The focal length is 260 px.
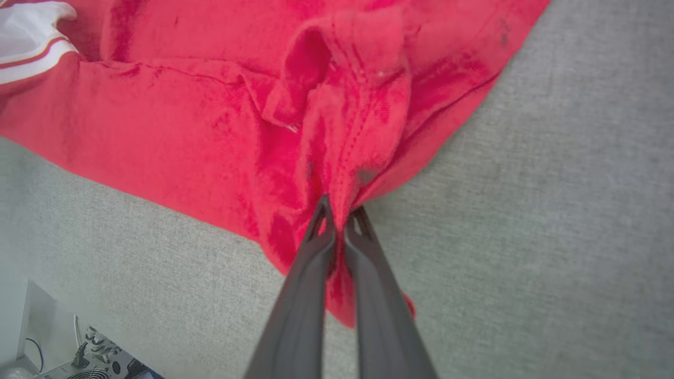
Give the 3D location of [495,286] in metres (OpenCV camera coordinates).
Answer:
(0.072, 0.045, 0.115)

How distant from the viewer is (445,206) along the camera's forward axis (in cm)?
12.2

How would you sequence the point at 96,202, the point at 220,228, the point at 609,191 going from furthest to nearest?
the point at 96,202
the point at 220,228
the point at 609,191

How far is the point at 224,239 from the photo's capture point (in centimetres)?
15.9

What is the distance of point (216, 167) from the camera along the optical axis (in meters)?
0.16

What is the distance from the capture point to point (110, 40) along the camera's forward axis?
18.7 cm

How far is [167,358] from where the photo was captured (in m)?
0.18

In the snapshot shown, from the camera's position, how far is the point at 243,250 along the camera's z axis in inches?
6.08

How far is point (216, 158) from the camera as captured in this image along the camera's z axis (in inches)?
6.27

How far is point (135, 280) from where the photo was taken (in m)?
0.18

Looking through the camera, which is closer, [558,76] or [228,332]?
[558,76]

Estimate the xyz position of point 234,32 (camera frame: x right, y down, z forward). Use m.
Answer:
(-0.065, -0.098, 0.162)

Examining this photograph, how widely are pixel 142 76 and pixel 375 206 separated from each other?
0.610 ft

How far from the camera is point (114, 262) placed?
0.19 m

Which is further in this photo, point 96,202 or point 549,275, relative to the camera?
point 96,202

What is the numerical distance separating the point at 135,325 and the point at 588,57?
1.066ft

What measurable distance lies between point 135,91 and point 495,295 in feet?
0.83

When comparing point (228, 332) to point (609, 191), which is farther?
point (228, 332)

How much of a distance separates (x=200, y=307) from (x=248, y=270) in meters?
0.05

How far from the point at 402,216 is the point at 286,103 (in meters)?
0.08

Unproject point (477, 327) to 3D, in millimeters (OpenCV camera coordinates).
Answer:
(65, 65, 117)

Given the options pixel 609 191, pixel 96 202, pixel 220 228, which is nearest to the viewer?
pixel 609 191

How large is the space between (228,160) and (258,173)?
2.7 cm
